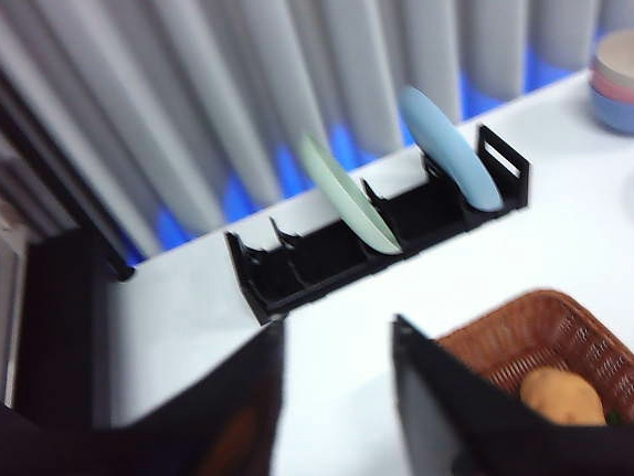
the black dish rack @ <422, 219> distance from point <538, 387> ... 0.298 meters.
the black dish rack @ <422, 219> z distance from camera ... 0.701 meters.
point <105, 221> observed depth ... 0.755 meters.
point <299, 430> vs point <260, 239> farther ... Point <260, 239>.
lens-to-point <277, 261> distance ... 0.720 meters.
depth at point <580, 33> ... 0.825 meters.
dist point <105, 221> to point <10, 415> ... 0.404 meters.
viewer distance to point <10, 415> ... 0.392 meters.
